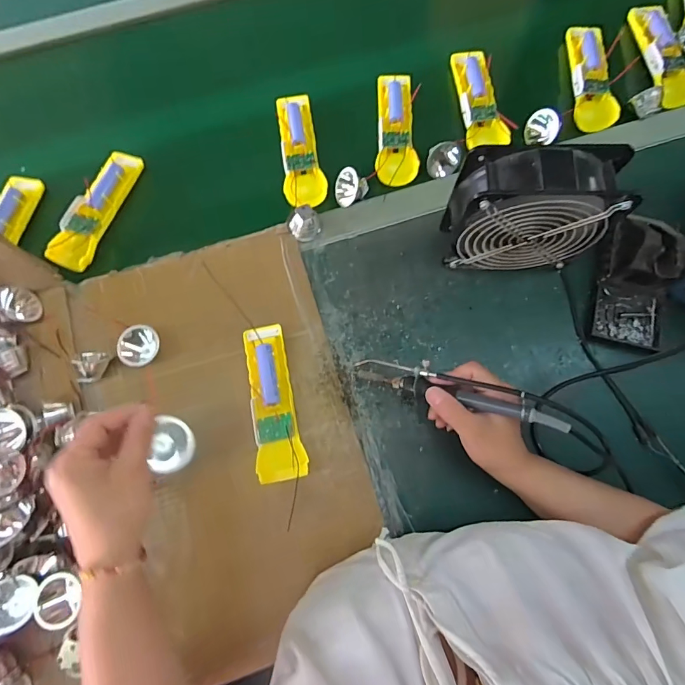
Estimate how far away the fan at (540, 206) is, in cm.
44.8
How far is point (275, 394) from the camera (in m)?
0.431
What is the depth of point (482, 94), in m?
0.548
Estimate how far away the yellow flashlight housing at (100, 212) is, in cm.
52.8
